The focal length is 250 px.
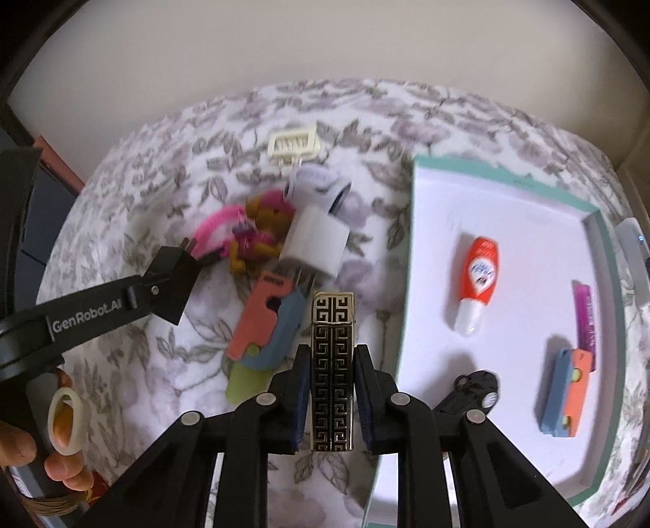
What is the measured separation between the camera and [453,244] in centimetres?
18.3

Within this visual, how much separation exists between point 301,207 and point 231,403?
0.16m

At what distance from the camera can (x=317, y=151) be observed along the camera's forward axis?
0.24 meters

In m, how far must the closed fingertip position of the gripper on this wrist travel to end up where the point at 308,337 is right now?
0.06

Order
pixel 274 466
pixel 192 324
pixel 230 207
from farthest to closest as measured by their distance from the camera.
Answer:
pixel 230 207, pixel 192 324, pixel 274 466

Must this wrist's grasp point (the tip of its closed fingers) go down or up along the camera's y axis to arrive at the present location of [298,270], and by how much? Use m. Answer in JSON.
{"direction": "up", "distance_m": 0.048}

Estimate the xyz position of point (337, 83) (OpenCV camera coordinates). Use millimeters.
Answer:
(13, -322, 301)

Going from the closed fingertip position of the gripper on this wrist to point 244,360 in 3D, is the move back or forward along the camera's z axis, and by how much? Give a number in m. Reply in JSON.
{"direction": "forward", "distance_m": 0.035}

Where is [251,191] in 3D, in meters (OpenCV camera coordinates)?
(-0.082, -0.100, 0.241)

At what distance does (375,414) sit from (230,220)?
222 mm

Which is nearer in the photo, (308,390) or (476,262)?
(308,390)

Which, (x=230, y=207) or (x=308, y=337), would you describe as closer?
(x=308, y=337)

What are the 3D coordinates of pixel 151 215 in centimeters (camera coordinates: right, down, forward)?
(-24.2, -9.7, 26.8)

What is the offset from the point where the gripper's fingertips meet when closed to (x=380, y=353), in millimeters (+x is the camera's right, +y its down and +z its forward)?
(34, 11, 40)

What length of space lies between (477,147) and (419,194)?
11.7 cm

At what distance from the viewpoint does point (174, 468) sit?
0.04m

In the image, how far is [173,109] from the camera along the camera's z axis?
1.343 feet

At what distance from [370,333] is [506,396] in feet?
0.39

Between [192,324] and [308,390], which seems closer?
[308,390]

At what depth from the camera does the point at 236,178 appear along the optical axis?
251 mm

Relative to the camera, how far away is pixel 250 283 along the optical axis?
0.670 ft

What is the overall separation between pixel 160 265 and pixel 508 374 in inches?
10.48

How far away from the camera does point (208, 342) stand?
193 millimetres

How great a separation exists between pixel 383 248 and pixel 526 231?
0.14 m

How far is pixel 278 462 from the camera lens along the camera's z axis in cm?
15.1

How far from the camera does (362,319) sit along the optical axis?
0.18m

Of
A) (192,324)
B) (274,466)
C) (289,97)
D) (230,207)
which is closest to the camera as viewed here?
(274,466)
